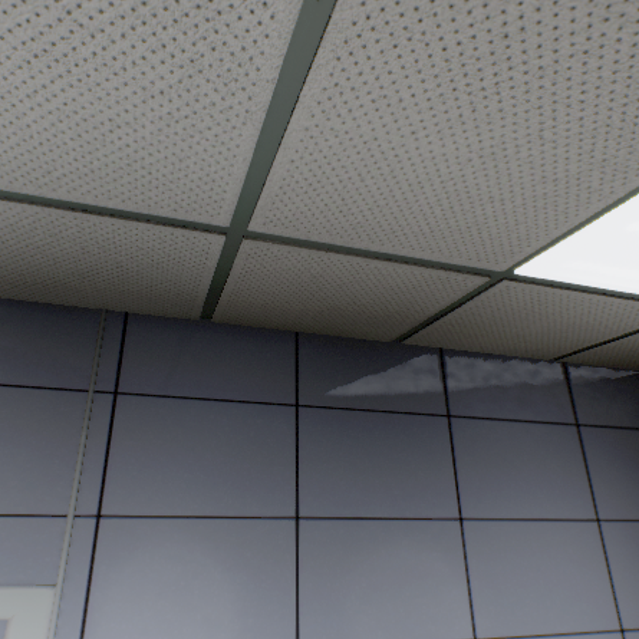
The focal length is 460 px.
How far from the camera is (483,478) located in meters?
2.37

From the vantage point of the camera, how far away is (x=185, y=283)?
5.80 ft

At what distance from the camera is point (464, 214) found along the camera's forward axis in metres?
1.41

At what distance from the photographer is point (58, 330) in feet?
6.17

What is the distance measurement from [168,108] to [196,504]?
1.51 meters

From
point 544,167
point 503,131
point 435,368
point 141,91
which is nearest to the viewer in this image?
point 141,91

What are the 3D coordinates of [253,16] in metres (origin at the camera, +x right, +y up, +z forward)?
(-0.12, 0.53, 0.81)

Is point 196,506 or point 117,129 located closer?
point 117,129

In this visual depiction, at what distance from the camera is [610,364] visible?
2887 mm

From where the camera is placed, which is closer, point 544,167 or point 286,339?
point 544,167

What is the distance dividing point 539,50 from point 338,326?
57.6 inches

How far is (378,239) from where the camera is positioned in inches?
59.5

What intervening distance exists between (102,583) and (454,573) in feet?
4.97

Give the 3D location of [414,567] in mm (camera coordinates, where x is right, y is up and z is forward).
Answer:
(409, -1107, 2083)

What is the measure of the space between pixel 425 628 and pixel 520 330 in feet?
4.61

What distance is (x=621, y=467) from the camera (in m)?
2.70

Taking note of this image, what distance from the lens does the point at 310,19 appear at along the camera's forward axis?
84 cm

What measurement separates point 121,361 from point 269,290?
73cm

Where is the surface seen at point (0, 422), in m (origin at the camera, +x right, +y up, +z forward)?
(-1.26, -0.41, 1.68)

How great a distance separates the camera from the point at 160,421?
190cm

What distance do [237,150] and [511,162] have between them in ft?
2.23

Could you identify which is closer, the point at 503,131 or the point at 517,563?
the point at 503,131

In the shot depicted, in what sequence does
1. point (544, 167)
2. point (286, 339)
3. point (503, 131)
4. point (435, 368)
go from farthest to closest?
point (435, 368)
point (286, 339)
point (544, 167)
point (503, 131)
